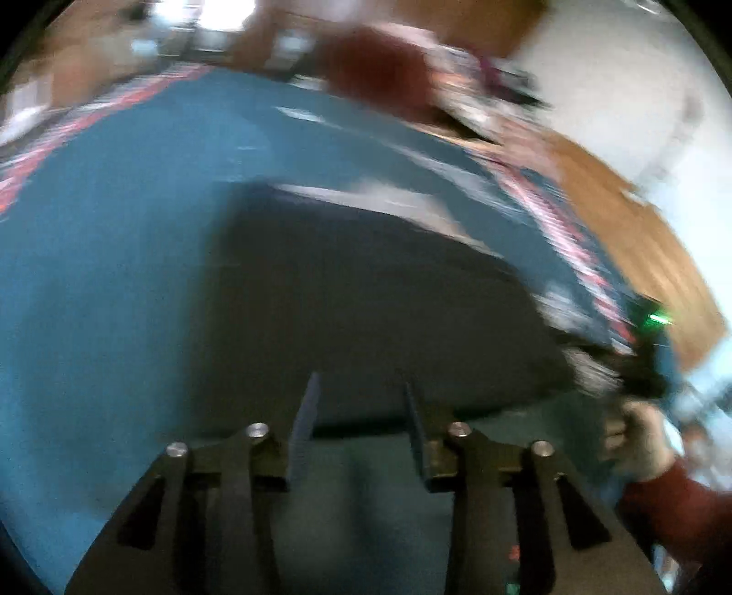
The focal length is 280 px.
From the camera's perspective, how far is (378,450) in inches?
6.96

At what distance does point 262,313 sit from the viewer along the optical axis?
20.6cm

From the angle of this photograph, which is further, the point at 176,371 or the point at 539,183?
the point at 539,183

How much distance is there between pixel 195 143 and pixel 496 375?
0.501m

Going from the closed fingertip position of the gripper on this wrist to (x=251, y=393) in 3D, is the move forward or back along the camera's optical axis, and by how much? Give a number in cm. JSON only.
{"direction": "forward", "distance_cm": 3.6}

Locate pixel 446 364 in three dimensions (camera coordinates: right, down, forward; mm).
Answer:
(80, 58, 258)

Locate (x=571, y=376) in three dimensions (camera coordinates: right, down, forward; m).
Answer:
(0.343, 0.119, 0.360)

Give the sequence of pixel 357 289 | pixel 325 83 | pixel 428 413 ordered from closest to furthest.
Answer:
pixel 428 413
pixel 357 289
pixel 325 83

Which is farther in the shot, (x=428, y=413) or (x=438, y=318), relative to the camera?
(x=438, y=318)

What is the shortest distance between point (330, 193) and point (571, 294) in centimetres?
64.1

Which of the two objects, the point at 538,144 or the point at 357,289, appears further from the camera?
the point at 538,144

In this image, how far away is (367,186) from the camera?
42.4 cm

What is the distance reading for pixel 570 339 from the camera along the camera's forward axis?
43.7 cm

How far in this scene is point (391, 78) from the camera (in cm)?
107.4

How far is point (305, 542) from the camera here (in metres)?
0.117

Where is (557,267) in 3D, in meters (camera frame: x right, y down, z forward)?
(0.549, -0.107, 0.657)

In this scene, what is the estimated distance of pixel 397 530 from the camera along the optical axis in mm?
141

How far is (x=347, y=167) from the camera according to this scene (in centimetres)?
44.2

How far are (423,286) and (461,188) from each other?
20.13 inches

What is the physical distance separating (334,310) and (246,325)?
0.077m

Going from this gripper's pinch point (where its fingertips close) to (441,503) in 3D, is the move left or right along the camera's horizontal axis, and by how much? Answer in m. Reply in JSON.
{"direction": "right", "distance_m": 0.058}

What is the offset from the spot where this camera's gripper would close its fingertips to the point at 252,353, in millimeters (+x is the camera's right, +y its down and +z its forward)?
(-78, -1, 53)

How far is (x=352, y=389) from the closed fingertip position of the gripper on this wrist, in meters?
0.075

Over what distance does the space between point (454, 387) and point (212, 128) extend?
0.515 metres

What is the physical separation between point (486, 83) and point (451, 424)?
75.89 inches

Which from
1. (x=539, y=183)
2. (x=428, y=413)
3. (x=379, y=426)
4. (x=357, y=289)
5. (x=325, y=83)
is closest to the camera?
(x=428, y=413)

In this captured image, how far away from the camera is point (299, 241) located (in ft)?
0.898
